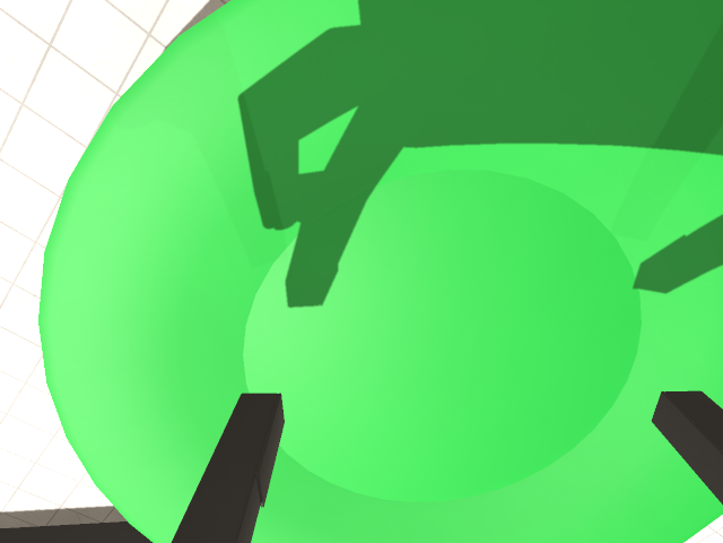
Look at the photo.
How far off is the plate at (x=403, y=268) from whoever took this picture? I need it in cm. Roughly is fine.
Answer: 13 cm.
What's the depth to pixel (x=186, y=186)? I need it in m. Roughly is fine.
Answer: 0.10 m.
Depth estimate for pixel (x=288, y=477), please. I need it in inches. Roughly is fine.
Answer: 6 in.
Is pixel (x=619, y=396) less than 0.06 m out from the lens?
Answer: No.
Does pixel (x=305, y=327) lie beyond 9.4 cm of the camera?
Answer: Yes.
